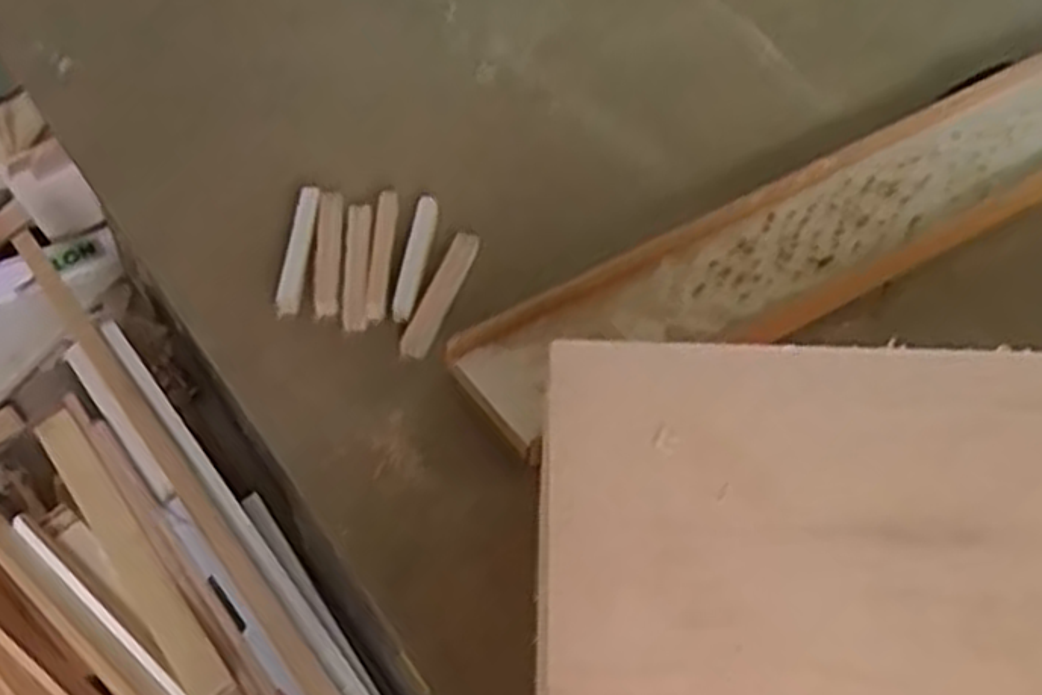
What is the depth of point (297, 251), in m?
0.853
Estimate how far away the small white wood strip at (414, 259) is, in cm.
84.9
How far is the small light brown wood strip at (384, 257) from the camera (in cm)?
85.5
